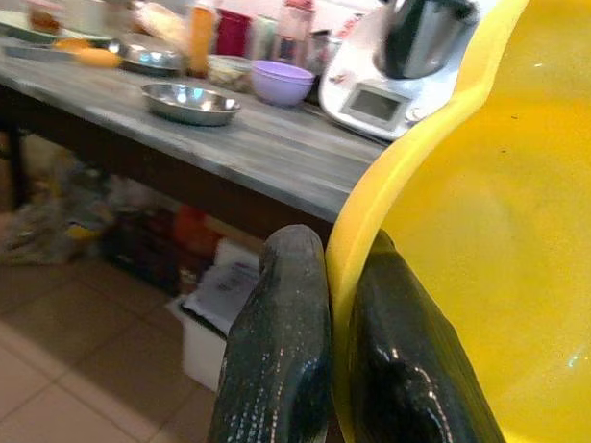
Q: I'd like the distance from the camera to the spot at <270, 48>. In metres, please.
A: 1.098
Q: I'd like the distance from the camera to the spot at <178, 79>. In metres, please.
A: 0.863
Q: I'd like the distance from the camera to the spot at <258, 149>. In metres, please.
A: 0.552
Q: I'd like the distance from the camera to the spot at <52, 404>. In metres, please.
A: 0.890
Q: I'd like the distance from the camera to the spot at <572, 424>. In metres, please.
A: 0.132
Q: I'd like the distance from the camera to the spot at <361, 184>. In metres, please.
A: 0.079
